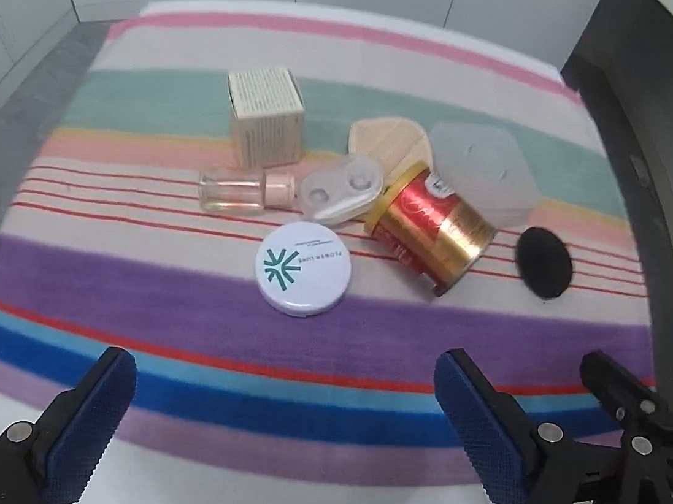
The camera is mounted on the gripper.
Which way, left or right, is the correct direction to pan the camera to centre the striped cloth at (108,251)?
=> left
Someone directly behind the camera, looking where it looks, wants to face the striped cloth at (108,251). Should they turn right or left?
=> left
